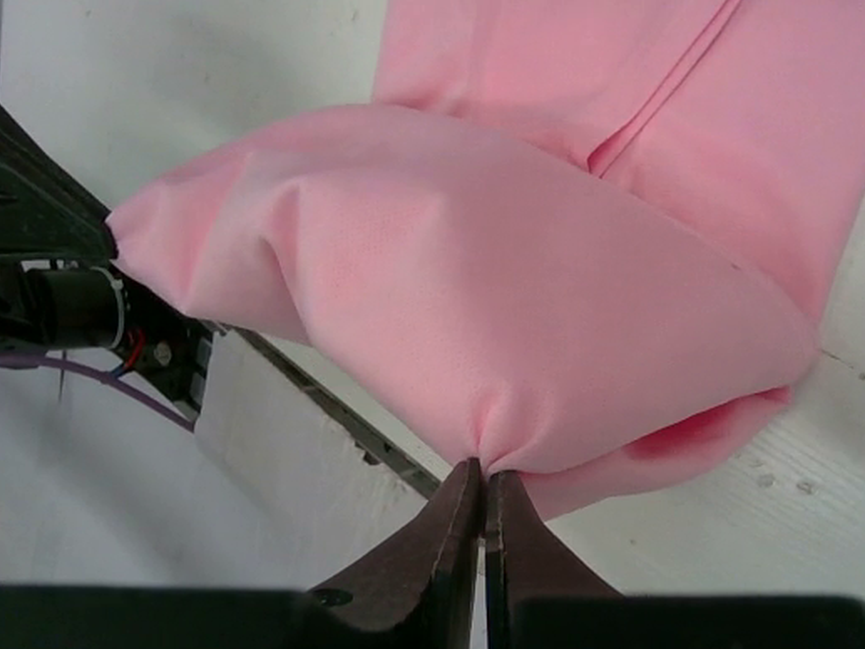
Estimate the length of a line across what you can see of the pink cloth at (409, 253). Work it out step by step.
Actual size ≈ 27.2 cm
Endpoints: (121, 253), (840, 253)
Size in pixels = 840 − 121 = 719 px
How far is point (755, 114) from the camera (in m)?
0.247
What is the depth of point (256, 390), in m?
0.448
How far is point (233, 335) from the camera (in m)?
0.456
